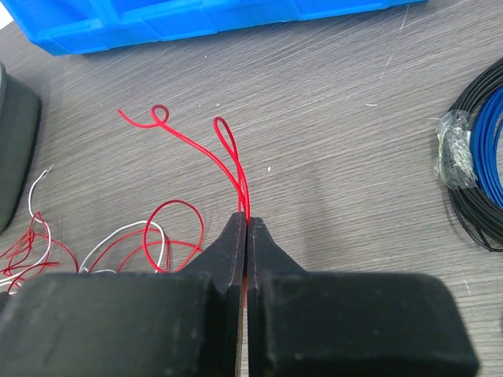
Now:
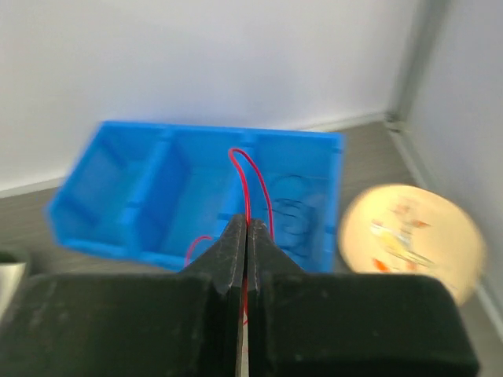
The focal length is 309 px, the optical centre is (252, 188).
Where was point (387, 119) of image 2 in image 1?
out of view
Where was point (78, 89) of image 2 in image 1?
out of view
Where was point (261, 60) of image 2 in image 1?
out of view
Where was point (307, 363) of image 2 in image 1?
on the gripper
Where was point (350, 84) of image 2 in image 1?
out of view
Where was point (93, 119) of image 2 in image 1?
out of view
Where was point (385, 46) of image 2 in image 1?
out of view
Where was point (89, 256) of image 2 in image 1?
[82, 66]
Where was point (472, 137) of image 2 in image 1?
out of view
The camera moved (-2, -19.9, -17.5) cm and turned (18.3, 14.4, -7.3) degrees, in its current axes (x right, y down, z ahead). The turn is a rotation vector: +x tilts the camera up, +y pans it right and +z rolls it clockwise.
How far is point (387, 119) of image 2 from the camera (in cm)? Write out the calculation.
Same point in image 1: out of view, so can't triangulate
Depth by eye ~ 65.8 cm
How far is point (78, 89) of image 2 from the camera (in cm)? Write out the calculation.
Same point in image 1: out of view, so can't triangulate
Depth by eye ~ 53.3 cm
